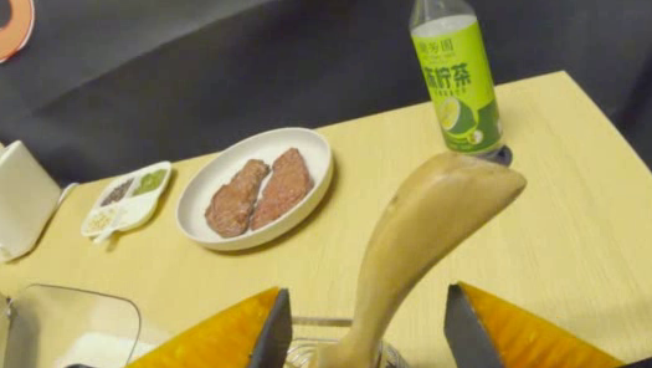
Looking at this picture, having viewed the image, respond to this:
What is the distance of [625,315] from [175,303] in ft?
1.28

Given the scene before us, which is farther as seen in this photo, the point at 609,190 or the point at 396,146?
the point at 396,146

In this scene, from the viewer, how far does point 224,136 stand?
75.4 cm

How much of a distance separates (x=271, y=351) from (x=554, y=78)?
47.5cm

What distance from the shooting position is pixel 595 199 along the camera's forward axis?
0.900 ft

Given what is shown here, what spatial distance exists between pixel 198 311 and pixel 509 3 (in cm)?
62.5

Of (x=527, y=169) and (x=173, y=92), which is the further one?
(x=173, y=92)

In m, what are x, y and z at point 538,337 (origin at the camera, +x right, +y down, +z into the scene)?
(0.063, 0.056, 0.102)

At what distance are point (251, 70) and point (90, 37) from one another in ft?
1.19

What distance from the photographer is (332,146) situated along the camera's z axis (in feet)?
1.64

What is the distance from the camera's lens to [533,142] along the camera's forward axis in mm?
357

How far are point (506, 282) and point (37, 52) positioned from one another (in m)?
0.95

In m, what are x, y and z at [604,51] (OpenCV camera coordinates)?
(0.458, -0.235, 0.503)

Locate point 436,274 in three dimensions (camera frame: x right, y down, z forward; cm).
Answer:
(8.4, 8.1, 29.5)

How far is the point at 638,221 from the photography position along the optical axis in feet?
0.78

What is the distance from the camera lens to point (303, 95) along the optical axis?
683mm

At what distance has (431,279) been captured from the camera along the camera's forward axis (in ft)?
0.96

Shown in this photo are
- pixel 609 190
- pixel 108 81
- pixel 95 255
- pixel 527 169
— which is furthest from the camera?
pixel 108 81

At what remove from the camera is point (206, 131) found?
751 mm

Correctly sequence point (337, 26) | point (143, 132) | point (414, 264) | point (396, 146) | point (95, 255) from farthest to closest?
point (143, 132), point (337, 26), point (95, 255), point (396, 146), point (414, 264)

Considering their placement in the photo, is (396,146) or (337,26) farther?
(337,26)

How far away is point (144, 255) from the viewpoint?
463 mm

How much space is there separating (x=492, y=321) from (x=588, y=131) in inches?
12.51
